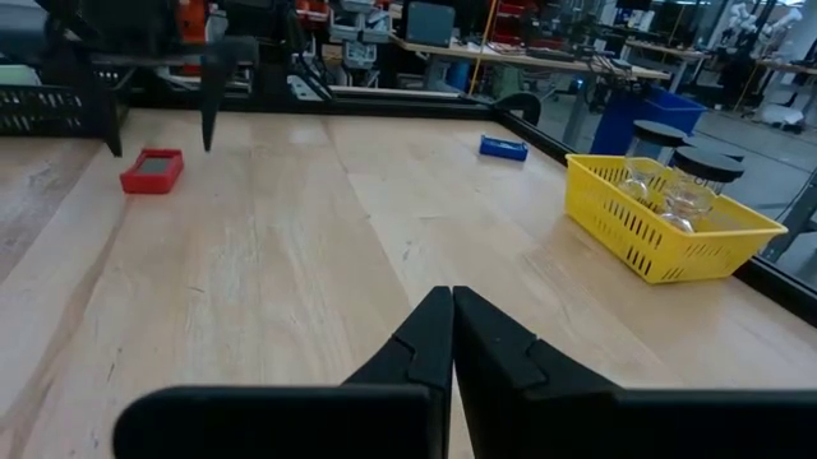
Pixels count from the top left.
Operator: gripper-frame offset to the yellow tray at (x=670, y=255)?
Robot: 185 millimeters right, 73 millimeters down, 190 millimeters forward.
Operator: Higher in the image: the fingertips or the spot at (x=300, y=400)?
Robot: The fingertips.
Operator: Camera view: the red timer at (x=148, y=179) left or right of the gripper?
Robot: Left.
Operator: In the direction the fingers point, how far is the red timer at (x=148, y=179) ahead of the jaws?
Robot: 241 millimeters.
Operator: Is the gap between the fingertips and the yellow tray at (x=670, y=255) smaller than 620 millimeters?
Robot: Yes.
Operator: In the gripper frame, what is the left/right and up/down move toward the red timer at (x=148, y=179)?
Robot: 233 millimeters left, 26 millimeters down.
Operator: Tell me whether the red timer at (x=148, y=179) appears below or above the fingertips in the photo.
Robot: Above.
